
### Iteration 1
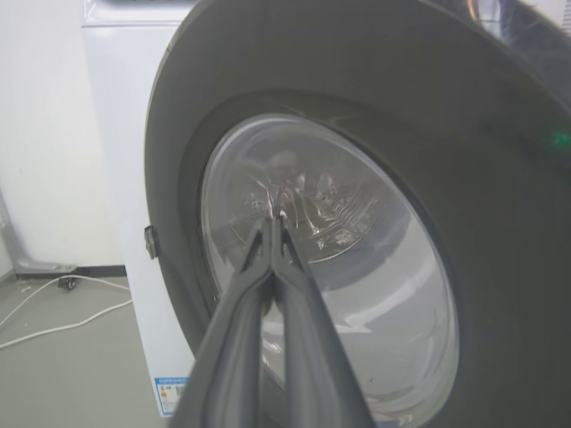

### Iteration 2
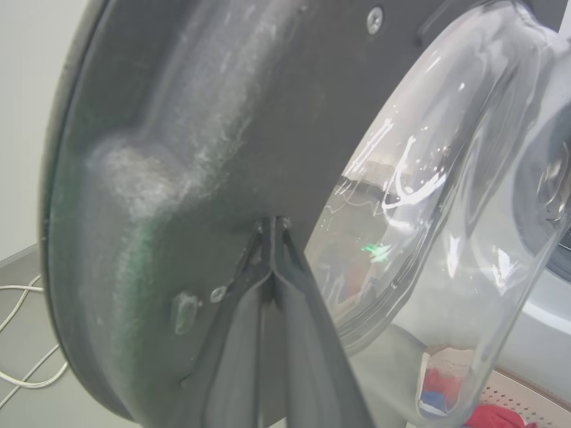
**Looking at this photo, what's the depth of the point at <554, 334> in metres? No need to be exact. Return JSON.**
{"estimate_m": 0.46}

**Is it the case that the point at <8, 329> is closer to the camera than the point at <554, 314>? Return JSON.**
{"estimate": false}

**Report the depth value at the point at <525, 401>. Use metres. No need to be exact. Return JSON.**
{"estimate_m": 0.47}

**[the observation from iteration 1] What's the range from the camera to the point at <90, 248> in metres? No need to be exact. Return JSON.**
{"estimate_m": 1.07}

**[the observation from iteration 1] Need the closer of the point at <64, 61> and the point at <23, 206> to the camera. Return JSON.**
{"estimate": "point at <64, 61>"}

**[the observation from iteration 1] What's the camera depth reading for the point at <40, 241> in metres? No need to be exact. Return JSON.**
{"estimate_m": 1.04}

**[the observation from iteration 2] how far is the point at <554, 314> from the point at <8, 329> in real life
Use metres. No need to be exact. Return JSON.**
{"estimate_m": 1.06}

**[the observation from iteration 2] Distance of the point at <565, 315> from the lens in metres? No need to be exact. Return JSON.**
{"estimate_m": 0.46}

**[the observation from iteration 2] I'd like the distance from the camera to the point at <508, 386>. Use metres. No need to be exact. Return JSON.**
{"estimate_m": 0.48}

